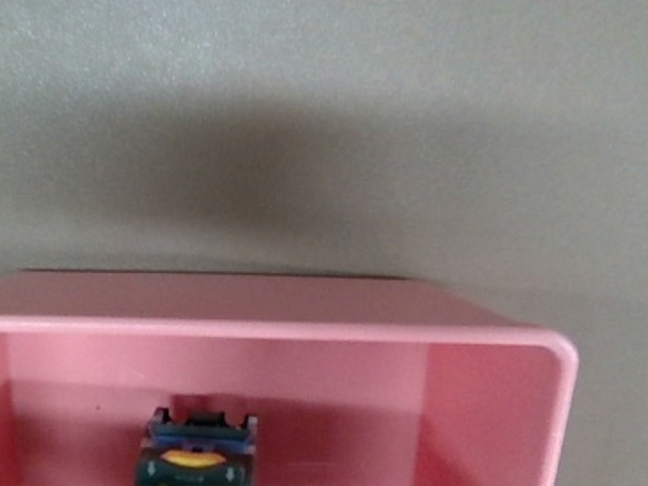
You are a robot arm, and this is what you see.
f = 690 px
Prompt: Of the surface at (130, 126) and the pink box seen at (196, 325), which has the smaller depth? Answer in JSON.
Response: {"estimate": "pink box seen at (196, 325)"}

